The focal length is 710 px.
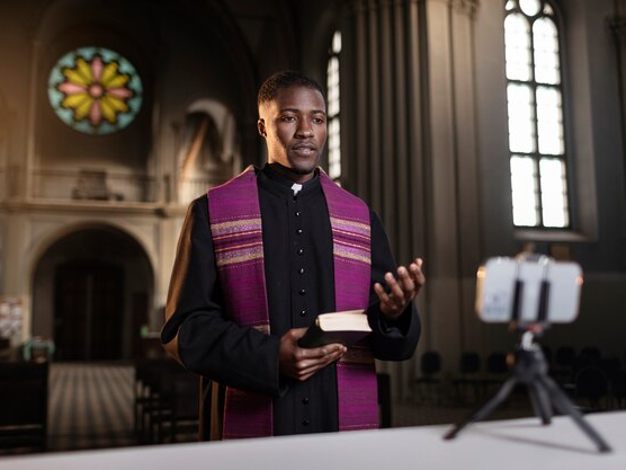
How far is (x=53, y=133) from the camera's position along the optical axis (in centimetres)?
2376

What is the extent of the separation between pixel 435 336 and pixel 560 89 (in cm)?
555

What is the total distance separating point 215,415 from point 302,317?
442mm

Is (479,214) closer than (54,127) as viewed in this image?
Yes

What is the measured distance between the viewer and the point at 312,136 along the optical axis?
7.11ft

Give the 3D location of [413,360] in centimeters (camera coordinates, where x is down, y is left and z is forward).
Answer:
(204, -164, 1156)

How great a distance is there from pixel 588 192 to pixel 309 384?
12.1 metres

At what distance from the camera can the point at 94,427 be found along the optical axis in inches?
381

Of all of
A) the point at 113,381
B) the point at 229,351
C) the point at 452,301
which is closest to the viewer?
the point at 229,351

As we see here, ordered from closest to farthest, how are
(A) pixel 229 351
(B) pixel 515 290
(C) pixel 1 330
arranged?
(B) pixel 515 290, (A) pixel 229 351, (C) pixel 1 330

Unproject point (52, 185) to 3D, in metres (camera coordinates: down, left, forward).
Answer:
(-1.62, 8.52, 23.29)

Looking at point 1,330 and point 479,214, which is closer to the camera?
point 479,214

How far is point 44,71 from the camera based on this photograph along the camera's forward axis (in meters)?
23.8

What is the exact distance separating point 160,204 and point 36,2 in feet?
24.5

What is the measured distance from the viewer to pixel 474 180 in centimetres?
1208

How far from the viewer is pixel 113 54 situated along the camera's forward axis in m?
24.9

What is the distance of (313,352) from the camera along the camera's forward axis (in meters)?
1.85

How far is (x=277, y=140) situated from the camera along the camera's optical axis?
2216 millimetres

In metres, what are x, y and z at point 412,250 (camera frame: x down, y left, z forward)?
(0.26, -1.67, 11.88)

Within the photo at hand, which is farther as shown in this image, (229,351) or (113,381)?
(113,381)

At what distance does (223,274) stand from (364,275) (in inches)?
18.8

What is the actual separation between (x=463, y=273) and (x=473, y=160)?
1.95 meters

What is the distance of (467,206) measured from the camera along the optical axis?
39.2 feet
